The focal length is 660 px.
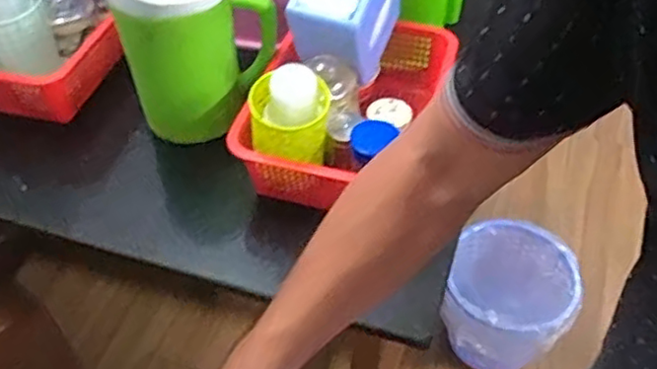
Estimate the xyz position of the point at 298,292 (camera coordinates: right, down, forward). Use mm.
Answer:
(-22, 78, 478)

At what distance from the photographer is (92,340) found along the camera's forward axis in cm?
134.2

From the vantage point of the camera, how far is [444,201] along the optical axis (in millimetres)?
465

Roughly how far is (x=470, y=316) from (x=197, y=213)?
0.568 metres

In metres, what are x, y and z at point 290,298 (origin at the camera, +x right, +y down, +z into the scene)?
(-0.028, 0.083, 0.481)

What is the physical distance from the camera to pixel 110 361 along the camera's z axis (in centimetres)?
131.7

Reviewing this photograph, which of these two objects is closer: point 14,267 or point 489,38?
point 489,38

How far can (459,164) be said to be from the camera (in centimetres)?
44.9

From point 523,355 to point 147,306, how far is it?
77.6 centimetres

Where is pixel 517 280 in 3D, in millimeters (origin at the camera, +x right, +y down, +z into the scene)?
(360, 183, 1260)

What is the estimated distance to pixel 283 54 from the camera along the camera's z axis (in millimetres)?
807

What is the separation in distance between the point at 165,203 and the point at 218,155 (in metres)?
0.087

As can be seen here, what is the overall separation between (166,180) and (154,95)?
109 mm

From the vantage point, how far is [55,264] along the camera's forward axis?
1.391 meters

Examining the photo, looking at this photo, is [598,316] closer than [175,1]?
No

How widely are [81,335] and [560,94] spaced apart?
47.89 inches

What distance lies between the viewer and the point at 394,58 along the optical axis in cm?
86.8

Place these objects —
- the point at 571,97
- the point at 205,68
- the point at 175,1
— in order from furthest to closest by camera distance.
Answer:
the point at 205,68
the point at 175,1
the point at 571,97

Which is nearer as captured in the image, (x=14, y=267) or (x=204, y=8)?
(x=204, y=8)

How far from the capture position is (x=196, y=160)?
80.4cm

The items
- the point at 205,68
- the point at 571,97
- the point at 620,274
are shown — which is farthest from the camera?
the point at 620,274

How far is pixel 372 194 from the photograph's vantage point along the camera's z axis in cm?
46.5

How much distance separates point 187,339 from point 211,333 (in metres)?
0.049
